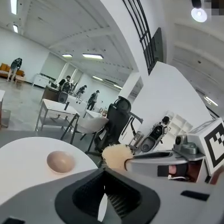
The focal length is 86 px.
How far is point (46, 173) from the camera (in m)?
0.283
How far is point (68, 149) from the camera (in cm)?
47.2
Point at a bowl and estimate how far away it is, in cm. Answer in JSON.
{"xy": [60, 161], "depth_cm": 35.0}
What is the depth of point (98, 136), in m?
1.339
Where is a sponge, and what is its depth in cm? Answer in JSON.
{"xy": [117, 156], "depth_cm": 15.3}
